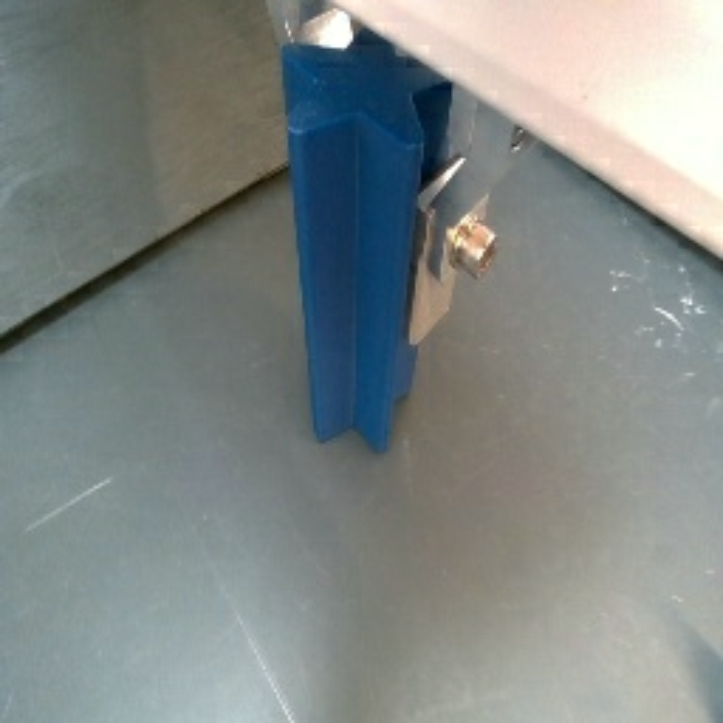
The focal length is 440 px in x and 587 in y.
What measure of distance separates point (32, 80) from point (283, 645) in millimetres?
193

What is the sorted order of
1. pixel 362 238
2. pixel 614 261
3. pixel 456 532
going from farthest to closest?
pixel 614 261
pixel 456 532
pixel 362 238

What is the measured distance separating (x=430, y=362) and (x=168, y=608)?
12.1 cm

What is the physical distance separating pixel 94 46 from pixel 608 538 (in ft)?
0.836

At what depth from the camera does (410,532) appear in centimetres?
15.7

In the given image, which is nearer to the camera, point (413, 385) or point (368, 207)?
point (368, 207)

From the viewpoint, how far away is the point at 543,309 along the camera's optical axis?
0.678 ft

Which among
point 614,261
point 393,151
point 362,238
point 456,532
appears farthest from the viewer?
point 614,261

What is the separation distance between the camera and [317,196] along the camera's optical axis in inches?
4.03

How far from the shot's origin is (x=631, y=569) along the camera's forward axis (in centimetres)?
15.4

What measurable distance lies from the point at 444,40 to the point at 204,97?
17.7cm

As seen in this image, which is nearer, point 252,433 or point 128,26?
point 252,433

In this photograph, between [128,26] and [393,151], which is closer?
[393,151]

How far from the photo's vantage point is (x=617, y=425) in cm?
18.0

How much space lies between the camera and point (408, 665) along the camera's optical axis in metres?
0.138

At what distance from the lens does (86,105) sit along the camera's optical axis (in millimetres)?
189

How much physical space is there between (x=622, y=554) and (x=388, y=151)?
0.450ft

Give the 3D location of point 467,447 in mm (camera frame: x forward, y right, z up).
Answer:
(173, 45, -24)

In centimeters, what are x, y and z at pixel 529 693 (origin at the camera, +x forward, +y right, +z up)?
(13.6, 5.5, -7.6)

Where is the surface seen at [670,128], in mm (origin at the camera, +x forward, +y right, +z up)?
(58, 42, 23)

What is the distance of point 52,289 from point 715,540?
273mm

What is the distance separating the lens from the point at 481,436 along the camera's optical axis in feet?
0.576

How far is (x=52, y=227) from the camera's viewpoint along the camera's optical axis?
0.614ft
